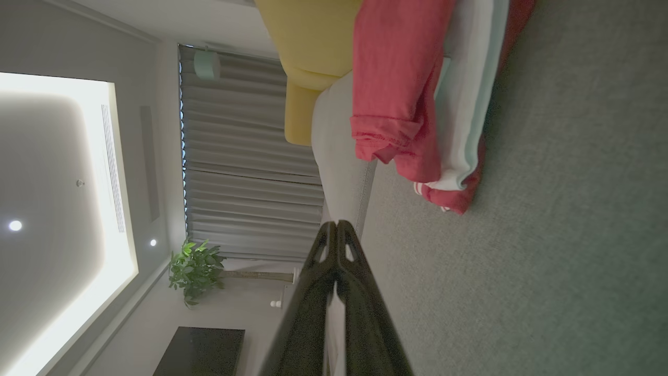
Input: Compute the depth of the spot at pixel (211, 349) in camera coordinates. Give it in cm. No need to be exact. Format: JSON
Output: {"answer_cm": 254}
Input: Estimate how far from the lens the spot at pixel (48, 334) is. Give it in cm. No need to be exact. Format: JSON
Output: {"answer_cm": 195}
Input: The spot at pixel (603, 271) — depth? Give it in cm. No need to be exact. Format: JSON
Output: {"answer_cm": 10}
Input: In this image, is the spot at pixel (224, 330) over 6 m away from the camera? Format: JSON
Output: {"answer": false}
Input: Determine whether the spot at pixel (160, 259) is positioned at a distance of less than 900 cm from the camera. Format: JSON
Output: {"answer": true}
